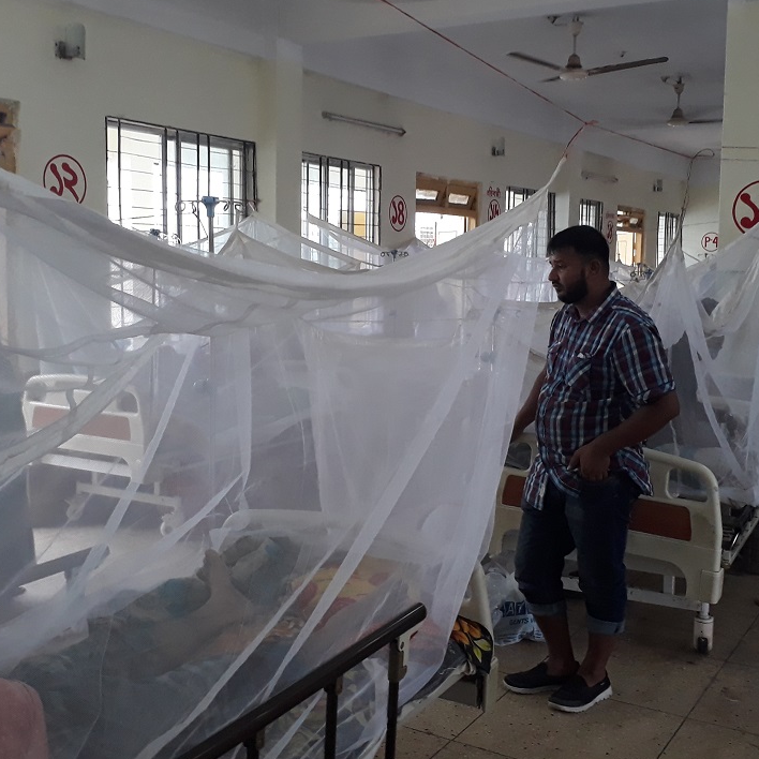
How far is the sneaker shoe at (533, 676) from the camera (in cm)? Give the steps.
Edges: (503, 686), (572, 675)
Real size across the line of sight ≈ 25.2 cm
Size in the image = √((572 − 503)² + (686 − 675)²) = 70 px
Focal length ≈ 1000 px
Distance from the camera = focal length × real size / size in the image = 1000 × 25.2 / 70 = 360.0 cm
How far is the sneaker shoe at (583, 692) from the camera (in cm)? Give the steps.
Edges: (550, 695), (611, 694)
Real size across the line of sight ≈ 21.5 cm
Size in the image = √((611 − 550)² + (695 − 694)²) = 61 px
Distance from the camera = focal length × real size / size in the image = 1000 × 21.5 / 61 = 352.5 cm
